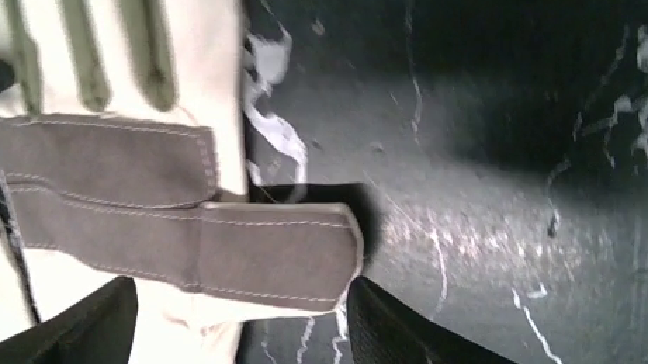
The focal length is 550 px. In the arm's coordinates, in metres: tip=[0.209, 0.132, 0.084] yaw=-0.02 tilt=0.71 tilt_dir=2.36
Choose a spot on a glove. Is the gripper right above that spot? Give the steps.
Glove: pixel (117, 156)
Spot straight below the gripper: (333, 215)
Offset right in the image ≈ -0.099 m
Offset up in the image ≈ 0.007 m
Image right, in the arm's axes = (cos(yaw), sin(yaw)) = (cos(-0.02), sin(-0.02)) = (1.000, -0.020)
Image up, in the arm's axes = (-sin(yaw), cos(yaw)) = (0.020, 1.000)
Move = offset right · image right + offset up · image up = -0.099 · (1.000, -0.020) + 0.007 · (0.020, 1.000) = (-0.099, 0.009) m
Goal = tip + move = (0.209, 0.132) + (-0.099, 0.009) = (0.110, 0.141) m
Length of the move = √((-0.099)² + 0.009²) = 0.099 m
Lined up (within 0.02 m)? 0.099 ≥ 0.02, so no
